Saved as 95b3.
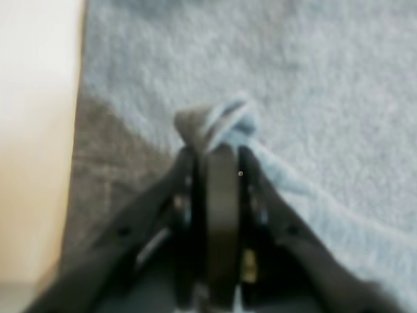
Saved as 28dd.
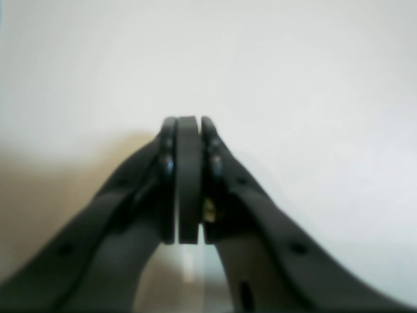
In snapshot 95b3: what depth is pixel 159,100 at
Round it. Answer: Somewhere near 19 cm.
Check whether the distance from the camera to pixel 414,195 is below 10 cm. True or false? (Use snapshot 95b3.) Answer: false
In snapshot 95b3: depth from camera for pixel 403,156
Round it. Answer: That's 20 cm.
